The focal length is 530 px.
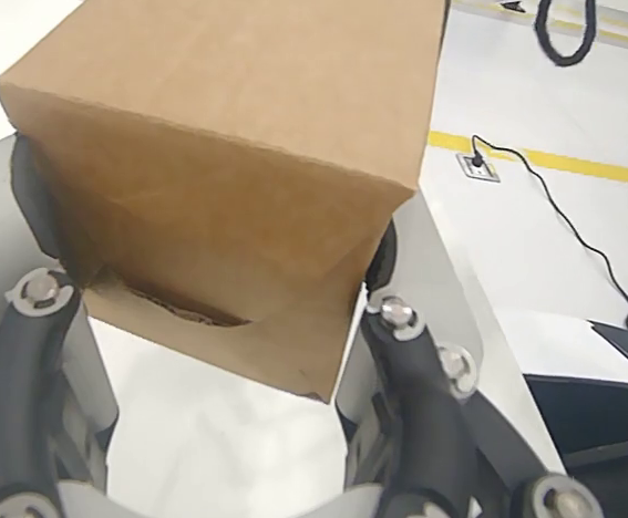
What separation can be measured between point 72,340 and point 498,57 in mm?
2839

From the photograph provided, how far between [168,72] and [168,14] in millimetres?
20

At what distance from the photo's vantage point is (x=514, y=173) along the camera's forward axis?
188.1 cm

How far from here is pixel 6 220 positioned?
8.4 cm

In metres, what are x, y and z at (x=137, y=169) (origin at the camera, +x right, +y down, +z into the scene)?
(-0.032, -0.016, 0.092)

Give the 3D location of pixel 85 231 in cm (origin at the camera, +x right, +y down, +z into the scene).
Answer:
(-4.9, -0.5, 10.9)

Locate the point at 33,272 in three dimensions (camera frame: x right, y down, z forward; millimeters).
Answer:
(-46, 3, 83)

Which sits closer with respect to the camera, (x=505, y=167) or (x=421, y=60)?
(x=421, y=60)

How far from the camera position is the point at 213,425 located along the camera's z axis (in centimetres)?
31.5

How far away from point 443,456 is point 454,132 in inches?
79.07

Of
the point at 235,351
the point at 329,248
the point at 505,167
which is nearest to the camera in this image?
the point at 329,248

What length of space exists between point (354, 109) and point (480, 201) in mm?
1701

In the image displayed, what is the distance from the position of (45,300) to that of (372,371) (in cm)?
5.4

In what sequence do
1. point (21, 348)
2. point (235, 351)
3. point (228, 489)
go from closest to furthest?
1. point (21, 348)
2. point (235, 351)
3. point (228, 489)

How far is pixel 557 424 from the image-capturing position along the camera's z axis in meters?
0.788

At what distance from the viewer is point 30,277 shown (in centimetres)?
8.2

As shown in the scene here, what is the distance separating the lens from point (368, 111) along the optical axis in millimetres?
91

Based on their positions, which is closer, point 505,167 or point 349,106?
point 349,106

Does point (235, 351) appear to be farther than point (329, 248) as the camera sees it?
Yes

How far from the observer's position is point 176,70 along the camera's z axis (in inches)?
3.53

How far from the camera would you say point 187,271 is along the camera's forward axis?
0.111 meters

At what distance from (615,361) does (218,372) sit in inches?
27.42

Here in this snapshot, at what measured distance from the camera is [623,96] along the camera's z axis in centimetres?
262.8
